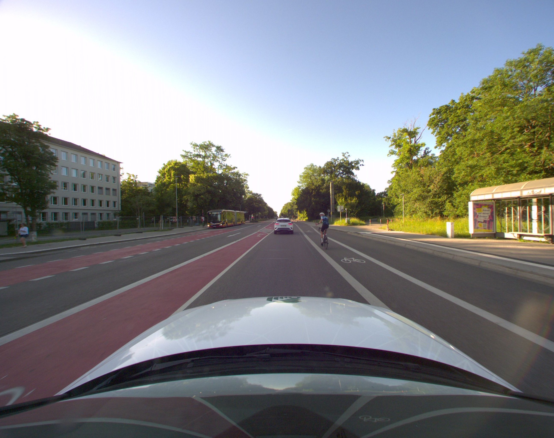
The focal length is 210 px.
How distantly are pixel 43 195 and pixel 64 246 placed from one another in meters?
25.1

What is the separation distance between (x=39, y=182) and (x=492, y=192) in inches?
1908

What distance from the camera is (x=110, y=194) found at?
53757 mm

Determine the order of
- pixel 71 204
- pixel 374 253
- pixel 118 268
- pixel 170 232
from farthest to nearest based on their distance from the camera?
pixel 71 204 → pixel 170 232 → pixel 374 253 → pixel 118 268

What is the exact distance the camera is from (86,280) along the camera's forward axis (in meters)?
5.39

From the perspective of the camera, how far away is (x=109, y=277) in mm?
5660

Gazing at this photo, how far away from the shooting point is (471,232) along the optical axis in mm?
12387

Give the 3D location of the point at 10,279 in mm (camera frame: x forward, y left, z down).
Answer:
(5972, 7787, 1743)

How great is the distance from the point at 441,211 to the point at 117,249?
32906 mm

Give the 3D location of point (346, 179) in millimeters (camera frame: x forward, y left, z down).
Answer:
(60868, -19300, -11012)

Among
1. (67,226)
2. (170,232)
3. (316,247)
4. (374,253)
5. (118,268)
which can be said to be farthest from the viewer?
(67,226)

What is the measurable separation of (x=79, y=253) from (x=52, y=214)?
46476mm

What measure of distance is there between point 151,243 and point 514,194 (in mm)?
21762

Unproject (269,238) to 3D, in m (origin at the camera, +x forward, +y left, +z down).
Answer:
(15.69, 0.84, 1.54)

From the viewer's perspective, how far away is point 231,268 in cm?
637

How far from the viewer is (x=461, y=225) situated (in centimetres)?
1513

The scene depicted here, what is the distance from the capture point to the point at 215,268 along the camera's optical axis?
21.1ft

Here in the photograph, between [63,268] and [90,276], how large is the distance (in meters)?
2.40

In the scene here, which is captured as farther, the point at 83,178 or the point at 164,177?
the point at 164,177

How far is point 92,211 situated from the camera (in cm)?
4928

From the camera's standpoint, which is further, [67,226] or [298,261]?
[67,226]

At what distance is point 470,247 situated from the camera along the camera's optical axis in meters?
8.78

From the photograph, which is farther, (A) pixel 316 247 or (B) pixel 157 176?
(B) pixel 157 176
